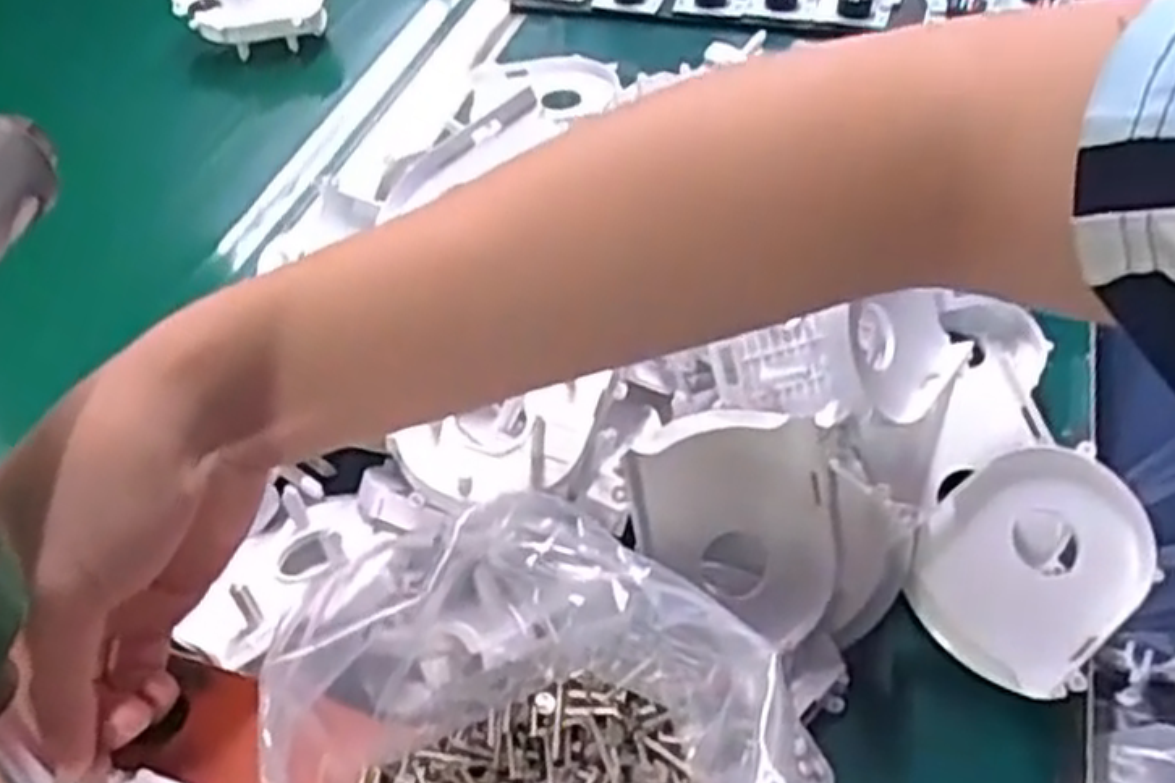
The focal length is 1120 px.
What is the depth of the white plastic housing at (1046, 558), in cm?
38.9
